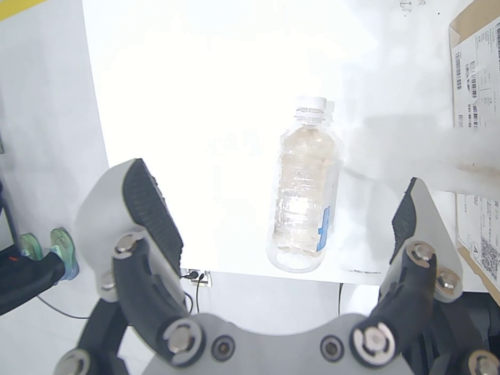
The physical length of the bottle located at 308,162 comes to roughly 7.1 inches.
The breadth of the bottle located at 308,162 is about 2.5 inches.
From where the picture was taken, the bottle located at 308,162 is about 10.4 inches away.
